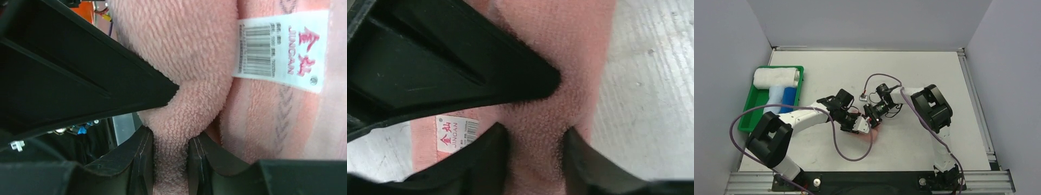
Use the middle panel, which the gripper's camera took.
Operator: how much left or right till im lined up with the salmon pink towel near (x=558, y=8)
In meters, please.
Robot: 0.011 m to the right
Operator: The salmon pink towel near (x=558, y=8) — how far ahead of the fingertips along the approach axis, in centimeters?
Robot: ~2.7 cm
